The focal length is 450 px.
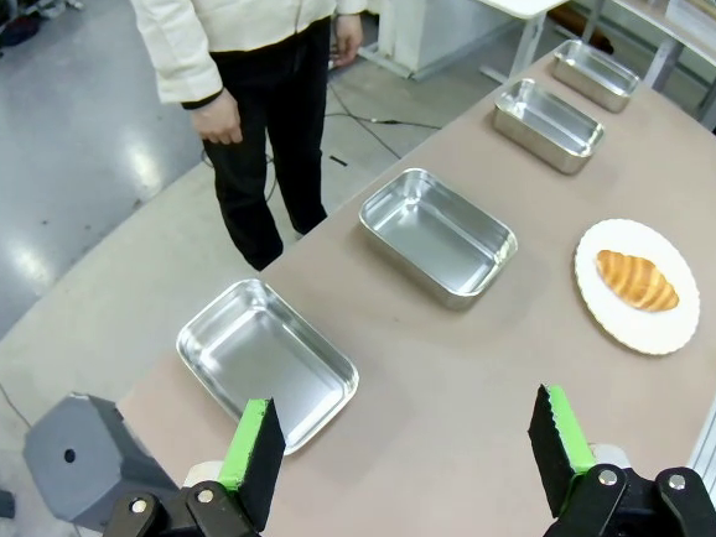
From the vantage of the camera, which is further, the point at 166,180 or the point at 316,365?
the point at 166,180

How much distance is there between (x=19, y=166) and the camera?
193.5cm

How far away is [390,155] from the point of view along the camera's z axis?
1.919 m

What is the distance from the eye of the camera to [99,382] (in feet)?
4.544

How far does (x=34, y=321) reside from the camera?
4.882ft

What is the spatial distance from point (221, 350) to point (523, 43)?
4.539 ft

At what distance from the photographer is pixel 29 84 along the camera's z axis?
7.759 feet

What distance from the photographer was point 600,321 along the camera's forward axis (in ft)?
1.741

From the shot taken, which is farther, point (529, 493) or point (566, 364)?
point (566, 364)

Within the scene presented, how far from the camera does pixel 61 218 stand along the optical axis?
1749 mm

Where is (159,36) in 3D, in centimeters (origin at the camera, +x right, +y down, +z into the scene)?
(-32.0, -37.4, 60.6)

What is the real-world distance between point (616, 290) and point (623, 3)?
5.169 feet

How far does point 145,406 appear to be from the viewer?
0.470m

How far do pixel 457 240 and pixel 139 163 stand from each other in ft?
5.932

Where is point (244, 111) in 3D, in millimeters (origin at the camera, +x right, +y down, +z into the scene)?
(-248, -342, 920)

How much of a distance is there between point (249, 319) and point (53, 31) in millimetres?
3946

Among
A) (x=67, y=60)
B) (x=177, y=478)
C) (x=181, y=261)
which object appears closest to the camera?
(x=177, y=478)

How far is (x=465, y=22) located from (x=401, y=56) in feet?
1.376

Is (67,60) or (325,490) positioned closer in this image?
(325,490)

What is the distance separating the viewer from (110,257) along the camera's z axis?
5.396ft

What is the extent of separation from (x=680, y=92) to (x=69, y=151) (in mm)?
3947

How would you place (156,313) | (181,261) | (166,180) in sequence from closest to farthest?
(156,313) → (181,261) → (166,180)

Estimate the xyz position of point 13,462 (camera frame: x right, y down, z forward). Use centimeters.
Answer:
(-128.6, 69.5, 119.3)
